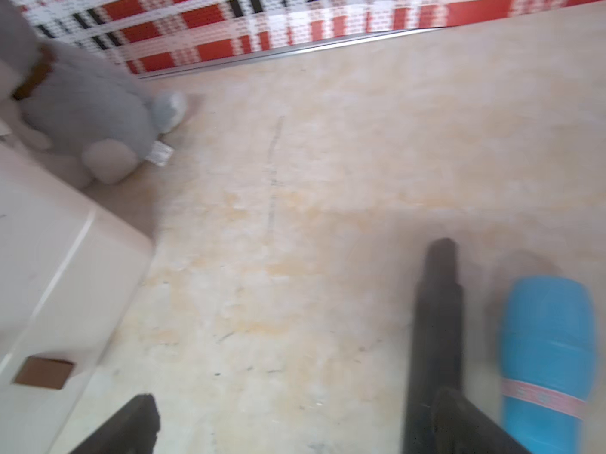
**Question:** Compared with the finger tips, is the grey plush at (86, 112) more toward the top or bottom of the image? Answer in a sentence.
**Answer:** The grey plush at (86, 112) is closer to the top edge than the finger tips.

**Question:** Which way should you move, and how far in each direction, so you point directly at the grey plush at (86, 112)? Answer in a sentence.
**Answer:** To aim the arm at the grey plush at (86, 112), jog it 22.5 cm to the left and 7.6 cm up.

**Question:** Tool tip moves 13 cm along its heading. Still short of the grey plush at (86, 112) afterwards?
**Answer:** yes

